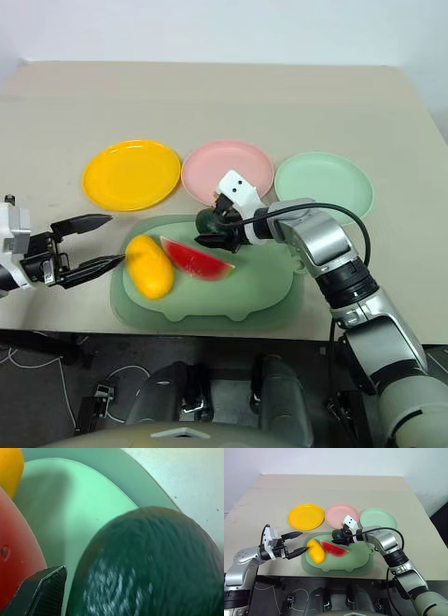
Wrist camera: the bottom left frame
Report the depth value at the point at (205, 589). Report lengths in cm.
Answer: approximately 7.1 cm
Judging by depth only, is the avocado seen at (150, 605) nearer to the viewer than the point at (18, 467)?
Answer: yes
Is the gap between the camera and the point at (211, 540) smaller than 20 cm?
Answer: yes
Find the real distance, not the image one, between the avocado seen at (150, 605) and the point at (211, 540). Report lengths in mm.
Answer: approximately 38 mm
